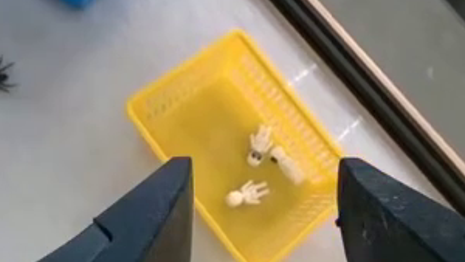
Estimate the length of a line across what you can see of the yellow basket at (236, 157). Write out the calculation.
True size ~ 15.4 cm
Edges: (181, 64), (309, 234)
Size in pixels = sqrt((309 - 181)**2 + (234 - 64)**2) = 213 px
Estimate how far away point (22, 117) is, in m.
0.39
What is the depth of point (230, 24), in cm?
46.0
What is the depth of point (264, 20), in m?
0.47
